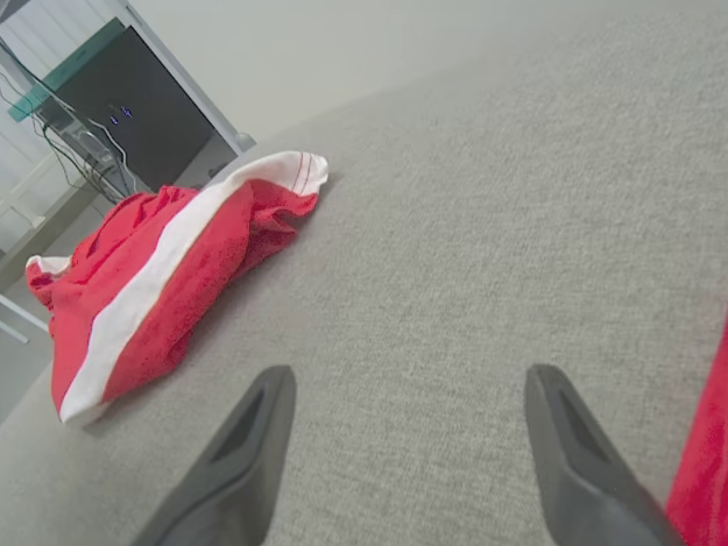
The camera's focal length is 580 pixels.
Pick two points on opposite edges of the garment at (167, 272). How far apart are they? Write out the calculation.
True size ≈ 19.3 cm
Endpoints: (54, 344), (328, 172)
Size in the image = √((328 - 54)² + (344 - 172)²) = 324 px
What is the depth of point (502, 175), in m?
0.242
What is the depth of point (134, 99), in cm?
186.9
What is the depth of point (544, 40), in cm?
33.8
